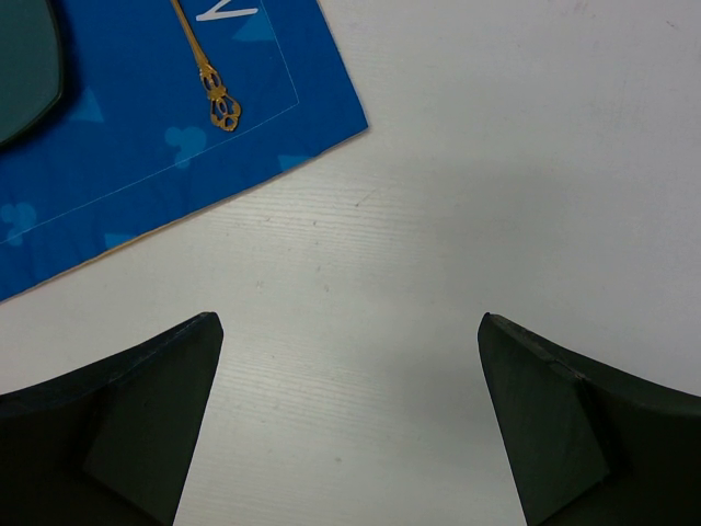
Query: What's the camera's distance to the table at 493,164? Reply in plain English.
Result: The table at 493,164 sits about 32.1 cm away.
Query: Tell me the distance between the camera and the point at 517,284. Reply in plain English.
Result: Estimated at 31.7 cm.
Query: What's the straight distance from the point at 140,493 over to the table at 493,164? Reply in plain English.
Result: About 30.1 cm.
Query: Judging from the image, how far is the point at 612,58 from the point at 58,49? Reply in plain English.
Result: Roughly 42.4 cm in a straight line.
